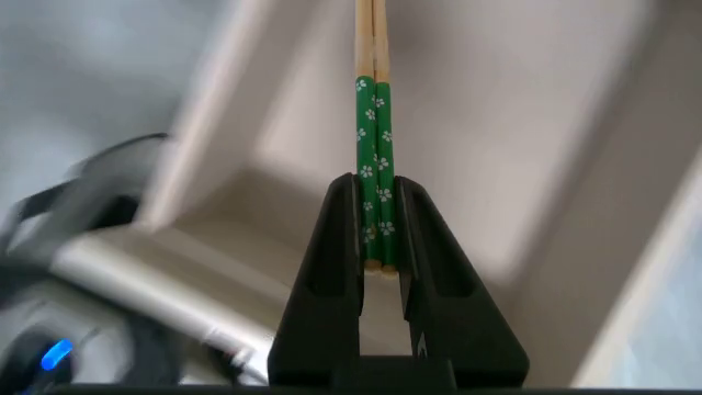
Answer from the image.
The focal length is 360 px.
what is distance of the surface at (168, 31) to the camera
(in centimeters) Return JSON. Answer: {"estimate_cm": 73.6}
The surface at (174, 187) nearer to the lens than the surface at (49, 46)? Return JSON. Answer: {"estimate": true}
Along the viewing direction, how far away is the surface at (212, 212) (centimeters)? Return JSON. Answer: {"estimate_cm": 36.5}
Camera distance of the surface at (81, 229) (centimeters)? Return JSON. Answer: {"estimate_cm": 55.7}
